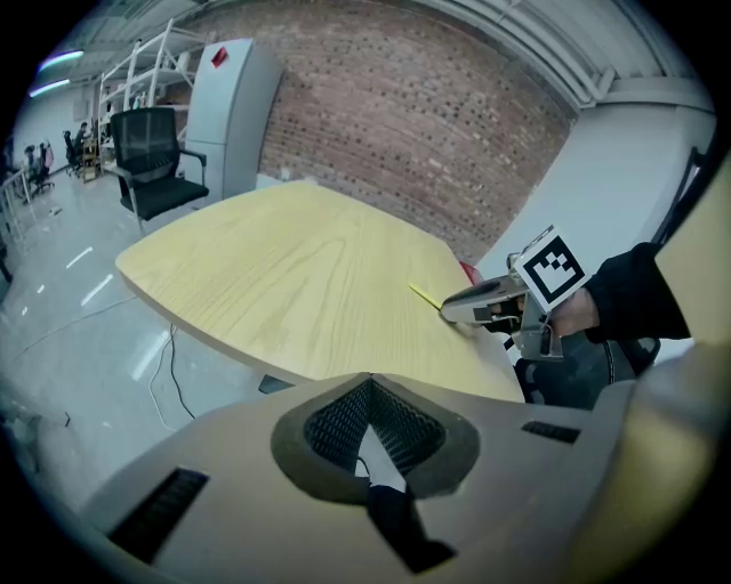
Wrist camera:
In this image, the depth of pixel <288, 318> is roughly 15.5 centimetres.
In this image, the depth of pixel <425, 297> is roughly 27.2 centimetres.
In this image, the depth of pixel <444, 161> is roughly 119.8 centimetres.
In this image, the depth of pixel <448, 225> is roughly 154.5 centimetres.
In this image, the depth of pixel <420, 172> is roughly 129.9 centimetres.
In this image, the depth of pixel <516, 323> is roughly 19.3 centimetres.
